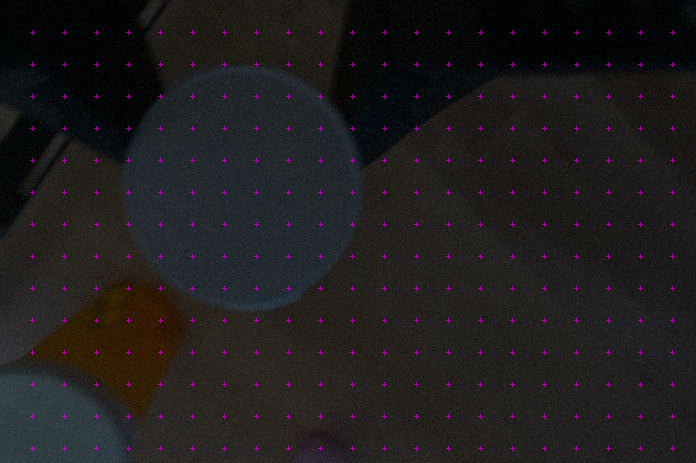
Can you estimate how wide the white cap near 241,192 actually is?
around 4.4 cm
